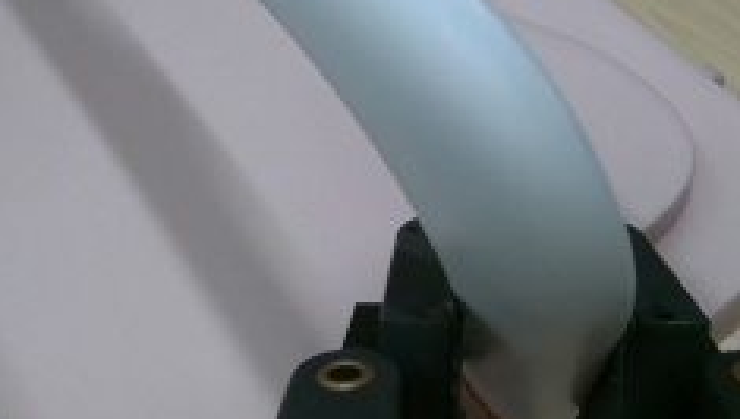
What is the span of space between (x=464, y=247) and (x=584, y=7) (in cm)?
12.4

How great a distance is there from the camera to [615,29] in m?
0.171

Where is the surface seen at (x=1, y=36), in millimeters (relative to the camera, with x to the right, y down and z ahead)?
(-91, -43, 182)

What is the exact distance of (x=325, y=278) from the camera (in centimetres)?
12.1

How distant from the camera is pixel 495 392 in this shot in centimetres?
8.9

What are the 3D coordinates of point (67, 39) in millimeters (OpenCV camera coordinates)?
(-74, -42, 179)

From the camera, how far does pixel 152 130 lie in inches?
6.20

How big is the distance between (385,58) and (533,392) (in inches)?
1.80

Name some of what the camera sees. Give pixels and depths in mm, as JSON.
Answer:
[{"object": "handle", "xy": [480, 114], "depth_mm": 66}]

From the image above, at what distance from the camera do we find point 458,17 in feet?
0.217

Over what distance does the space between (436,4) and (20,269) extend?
0.340 feet

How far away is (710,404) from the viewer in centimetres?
6.5

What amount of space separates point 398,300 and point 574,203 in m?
0.023

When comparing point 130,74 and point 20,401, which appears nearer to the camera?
point 20,401

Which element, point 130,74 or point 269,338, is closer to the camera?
point 269,338

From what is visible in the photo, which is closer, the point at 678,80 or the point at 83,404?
the point at 83,404

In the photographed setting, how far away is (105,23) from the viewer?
0.180 meters

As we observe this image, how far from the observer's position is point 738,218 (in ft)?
0.425
